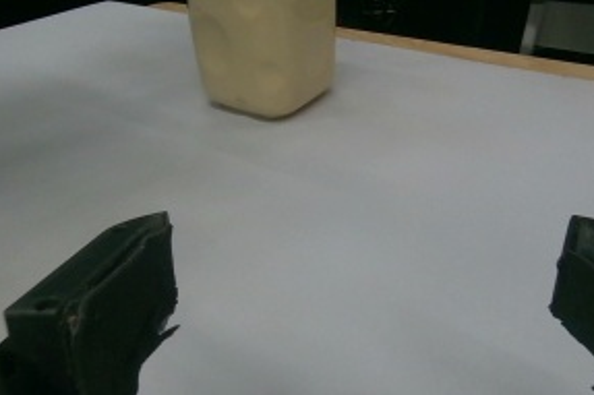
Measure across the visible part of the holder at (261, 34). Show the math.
Actual size ≈ 9.8 cm
Edge pixels: (193, 42), (334, 42)
Size in the image = 334 - 193 = 141 px
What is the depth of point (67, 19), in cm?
56.3
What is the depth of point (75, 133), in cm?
31.6
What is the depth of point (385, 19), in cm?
179.0
